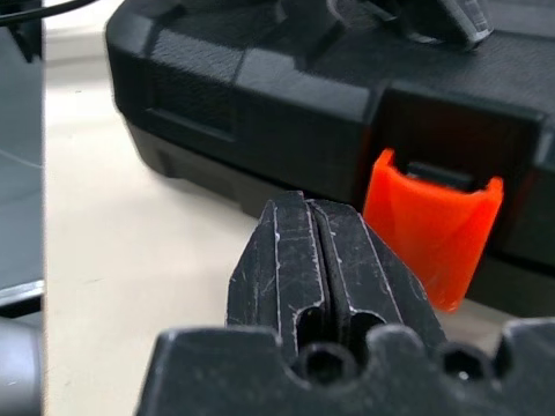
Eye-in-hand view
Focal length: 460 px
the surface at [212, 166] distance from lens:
15.5 centimetres.
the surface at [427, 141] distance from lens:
11.6 centimetres.
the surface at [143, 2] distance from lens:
14.2 centimetres.
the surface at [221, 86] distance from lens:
12.8 centimetres.
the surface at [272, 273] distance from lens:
6.8 centimetres.
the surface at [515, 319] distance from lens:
13.2 centimetres.
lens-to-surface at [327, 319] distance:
6.4 centimetres.
